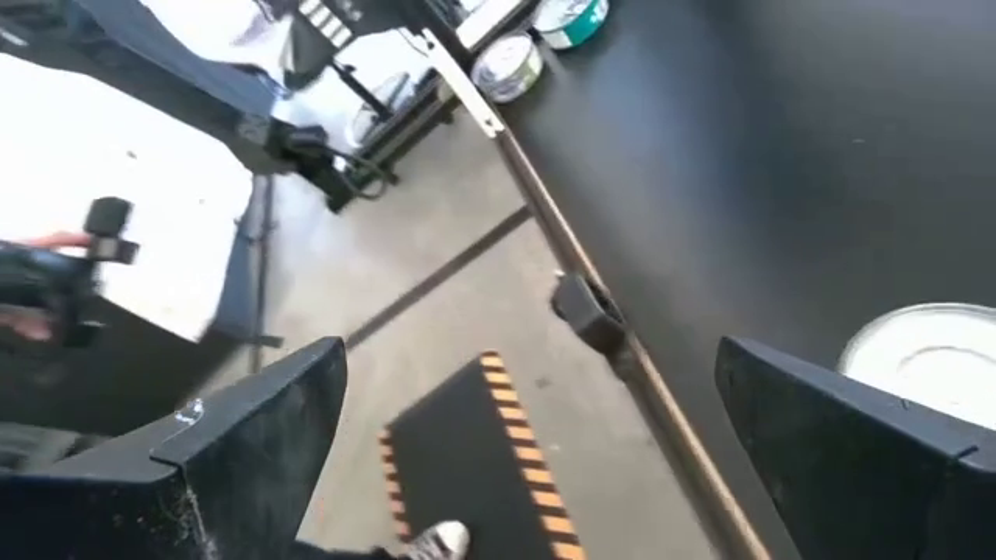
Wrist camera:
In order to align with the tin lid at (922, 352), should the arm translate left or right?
right

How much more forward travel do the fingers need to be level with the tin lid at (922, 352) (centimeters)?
12.2

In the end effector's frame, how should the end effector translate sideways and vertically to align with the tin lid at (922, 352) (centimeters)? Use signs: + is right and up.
(19.7, -6.4)

